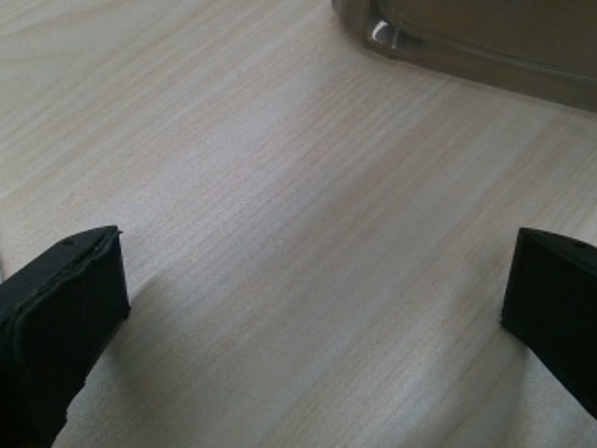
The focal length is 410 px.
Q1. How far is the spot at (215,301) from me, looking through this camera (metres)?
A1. 0.101 metres.

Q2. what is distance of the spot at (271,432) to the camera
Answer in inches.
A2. 3.5 inches.

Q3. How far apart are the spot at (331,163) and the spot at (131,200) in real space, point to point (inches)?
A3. 2.3 inches.

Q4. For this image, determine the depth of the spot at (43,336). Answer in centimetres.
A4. 6.0 centimetres.

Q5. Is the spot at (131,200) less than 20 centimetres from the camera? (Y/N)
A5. Y.

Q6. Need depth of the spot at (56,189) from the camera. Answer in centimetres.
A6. 11.2 centimetres.

